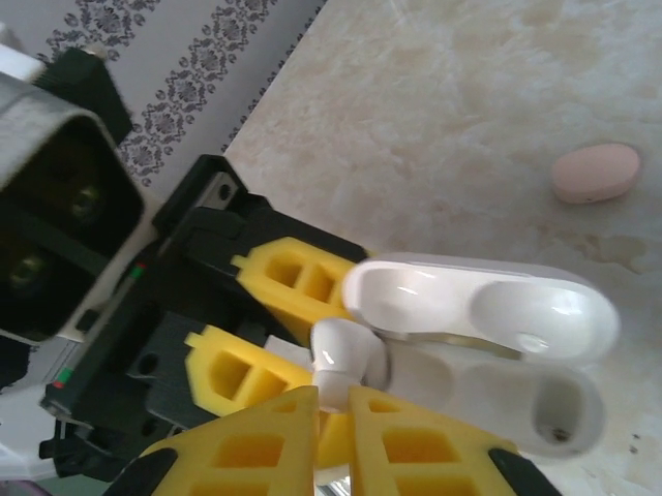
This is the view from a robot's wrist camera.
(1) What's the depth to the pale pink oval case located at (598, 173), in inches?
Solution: Around 12.2 inches.
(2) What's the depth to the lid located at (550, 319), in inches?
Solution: Around 3.5 inches.
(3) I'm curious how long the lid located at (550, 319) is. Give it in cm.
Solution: I make the lid located at (550, 319) about 6.1 centimetres.
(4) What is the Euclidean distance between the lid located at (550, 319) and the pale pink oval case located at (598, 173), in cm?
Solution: Approximately 28.4 centimetres.
